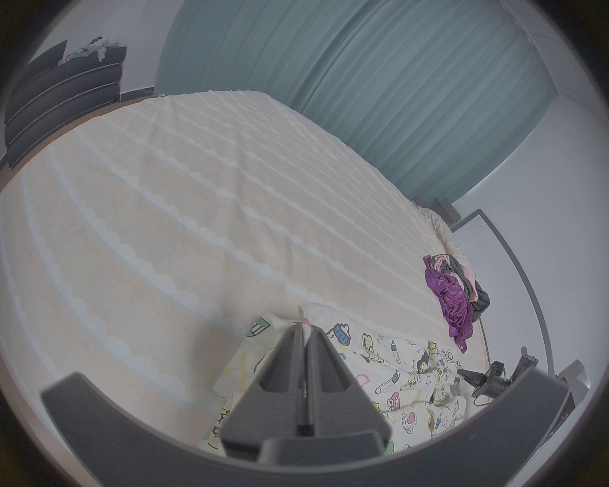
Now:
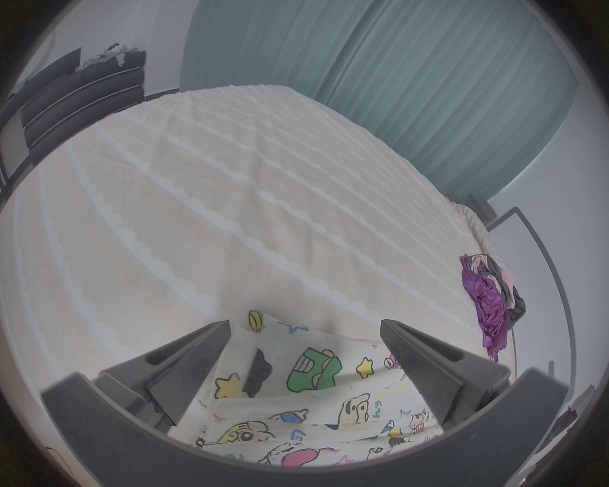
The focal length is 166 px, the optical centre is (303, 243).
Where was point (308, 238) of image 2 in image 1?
[288, 249]
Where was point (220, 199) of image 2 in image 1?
[210, 216]
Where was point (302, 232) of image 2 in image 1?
[283, 244]
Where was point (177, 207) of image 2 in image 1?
[172, 224]
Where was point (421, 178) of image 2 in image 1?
[388, 185]
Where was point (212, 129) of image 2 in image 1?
[195, 141]
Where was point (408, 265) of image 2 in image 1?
[373, 268]
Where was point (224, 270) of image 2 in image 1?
[221, 281]
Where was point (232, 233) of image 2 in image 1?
[224, 248]
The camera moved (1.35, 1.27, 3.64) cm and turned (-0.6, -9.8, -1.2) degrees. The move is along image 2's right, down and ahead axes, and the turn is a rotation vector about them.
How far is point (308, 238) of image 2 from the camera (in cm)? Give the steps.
Match in image 1: (288, 249)
Lens distortion: small
With the camera's turn undone = (288, 249) rotated by (0.6, 9.8, 1.2) degrees = (316, 247)
Disparity in y = 247 - 238 = 9 px, too small to triangulate
Estimated depth ~ 21.4 cm
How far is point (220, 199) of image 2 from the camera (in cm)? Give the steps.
Match in image 1: (210, 216)
Lens distortion: too large to triangulate
Estimated depth ~ 18.9 cm
